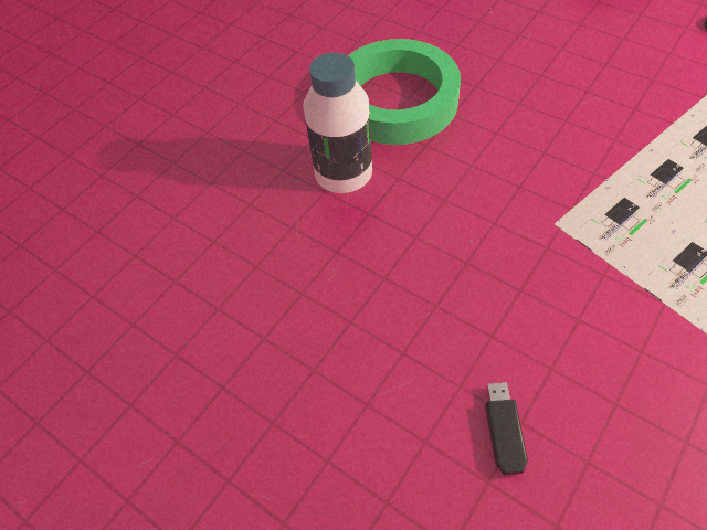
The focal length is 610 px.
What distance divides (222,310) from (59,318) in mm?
116

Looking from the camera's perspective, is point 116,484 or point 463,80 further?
point 463,80

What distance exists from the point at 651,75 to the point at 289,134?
31.7cm

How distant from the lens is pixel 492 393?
36.9cm

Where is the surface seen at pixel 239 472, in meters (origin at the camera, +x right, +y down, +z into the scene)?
(-0.068, 0.123, 0.359)

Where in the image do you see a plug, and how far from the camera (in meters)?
[505, 431], 0.353 meters

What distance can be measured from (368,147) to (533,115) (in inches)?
6.11

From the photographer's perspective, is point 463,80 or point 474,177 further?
point 463,80

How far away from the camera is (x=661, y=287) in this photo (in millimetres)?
410

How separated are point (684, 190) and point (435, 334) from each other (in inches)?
8.86

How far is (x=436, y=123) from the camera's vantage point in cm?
49.2

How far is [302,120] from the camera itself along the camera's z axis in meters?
0.521

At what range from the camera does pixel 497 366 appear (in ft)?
1.266

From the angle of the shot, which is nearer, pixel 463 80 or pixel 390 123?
pixel 390 123

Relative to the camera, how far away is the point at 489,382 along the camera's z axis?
1.247ft

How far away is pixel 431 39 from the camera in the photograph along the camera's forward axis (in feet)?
1.877

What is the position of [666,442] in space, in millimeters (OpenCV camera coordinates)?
(183, 103, 353)

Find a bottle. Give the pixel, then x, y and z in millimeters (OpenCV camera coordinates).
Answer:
(338,125), at (-10, -96, 415)

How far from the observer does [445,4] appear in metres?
0.600
